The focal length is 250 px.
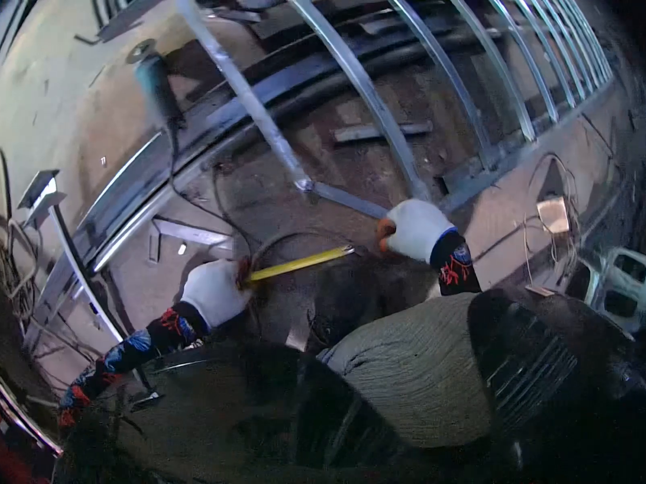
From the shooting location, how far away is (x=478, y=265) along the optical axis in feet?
1.978

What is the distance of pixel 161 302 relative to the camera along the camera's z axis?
1.706ft

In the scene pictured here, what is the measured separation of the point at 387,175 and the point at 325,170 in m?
0.131

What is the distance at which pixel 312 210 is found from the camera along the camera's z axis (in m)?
0.496

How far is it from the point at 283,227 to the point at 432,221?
0.292 m

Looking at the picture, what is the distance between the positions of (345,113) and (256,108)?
0.607 ft

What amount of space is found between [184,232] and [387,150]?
47.1 cm

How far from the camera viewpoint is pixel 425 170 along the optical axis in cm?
50.5

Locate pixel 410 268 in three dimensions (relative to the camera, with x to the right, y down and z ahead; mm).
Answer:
(209, 62, 565)

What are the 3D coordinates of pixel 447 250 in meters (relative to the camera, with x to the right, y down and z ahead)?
(0.184, 0.012, 0.332)

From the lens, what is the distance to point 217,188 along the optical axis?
1.515 feet

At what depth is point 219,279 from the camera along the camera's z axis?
1.159 feet

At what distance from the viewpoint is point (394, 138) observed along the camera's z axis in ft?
1.317

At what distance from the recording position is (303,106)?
1.435 feet

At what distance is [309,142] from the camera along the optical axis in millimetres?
461

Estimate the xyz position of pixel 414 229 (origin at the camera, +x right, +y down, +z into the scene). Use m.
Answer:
(0.134, -0.018, 0.347)

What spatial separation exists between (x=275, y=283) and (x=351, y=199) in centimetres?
24.5

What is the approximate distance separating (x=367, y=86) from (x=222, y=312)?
453 mm
